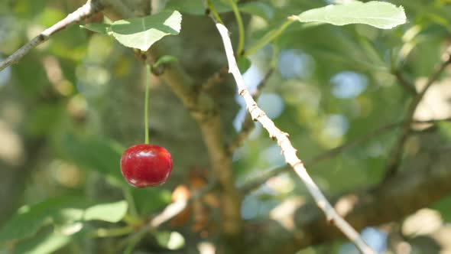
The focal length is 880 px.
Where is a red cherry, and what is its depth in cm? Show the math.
Position in the image: (146, 165)
Endpoints: (121, 165), (171, 164)
Size in pixels = √((171 − 121)² + (165 − 164)²) = 50 px
Actual size ≈ 2.0 cm
Distance = focal length × actual size / size in pixels = 880 × 2.0 / 50 = 35.2 cm
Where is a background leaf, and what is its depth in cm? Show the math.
Position in the image: (107, 212)
Endpoints: (84, 215), (126, 209)
Size in pixels = √((126 − 84)² + (215 − 209)²) = 42 px
Actual size ≈ 2.0 cm
Distance = focal length × actual size / size in pixels = 880 × 2.0 / 42 = 41.9 cm
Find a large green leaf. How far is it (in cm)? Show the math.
Position in the image: (147, 29)
Endpoints: (114, 36), (181, 21)
Size in pixels = √((181 − 114)² + (36 − 21)²) = 69 px
Actual size ≈ 2.4 cm
Distance = focal length × actual size / size in pixels = 880 × 2.4 / 69 = 30.6 cm
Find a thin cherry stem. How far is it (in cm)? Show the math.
Position in the image: (147, 105)
Endpoints: (146, 143), (147, 64)
Size in pixels = √((147 − 146)² + (143 − 64)²) = 79 px
Actual size ≈ 3.1 cm
Distance = focal length × actual size / size in pixels = 880 × 3.1 / 79 = 34.5 cm
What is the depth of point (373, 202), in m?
0.471
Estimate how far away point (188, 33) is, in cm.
50.0
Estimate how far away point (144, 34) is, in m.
0.309
